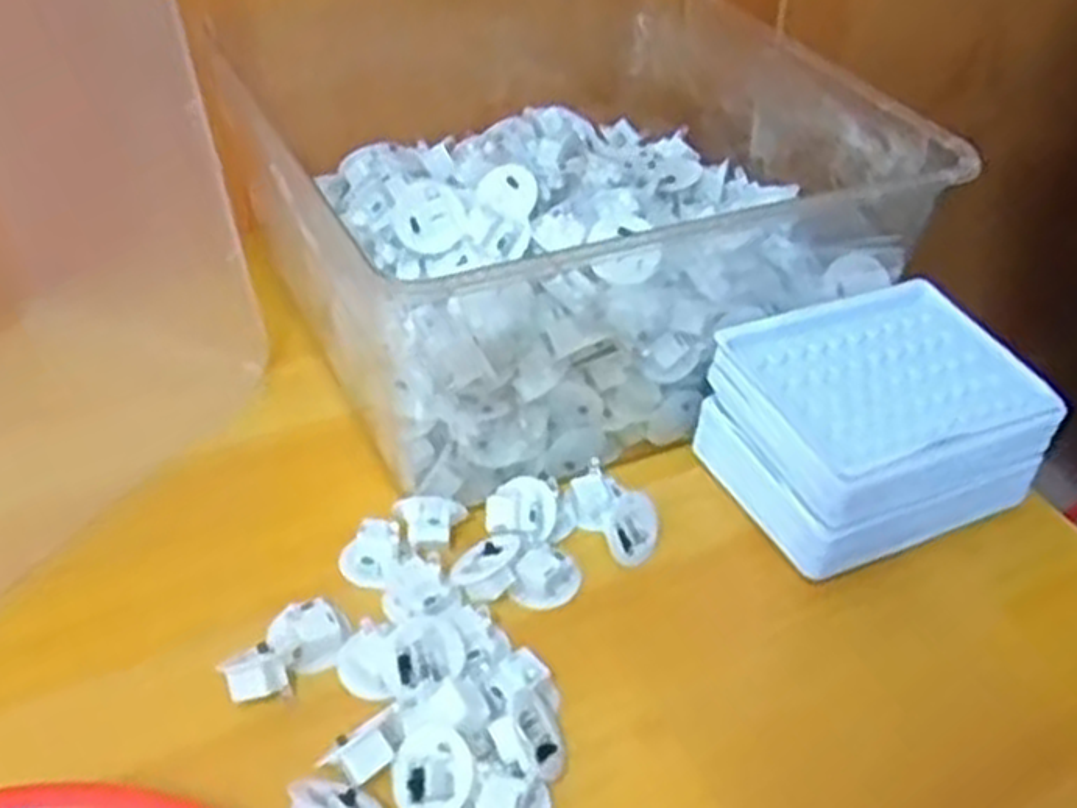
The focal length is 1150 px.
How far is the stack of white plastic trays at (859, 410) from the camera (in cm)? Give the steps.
Edge pixels: (716, 480), (1025, 362)
Physical size ~ 15.5 cm
Apparent size = sqrt((1025 - 716)**2 + (480 - 362)**2) = 331 px
Distance = focal length * physical size / apparent size = 1150 * 15.5 / 331 = 53.9 cm
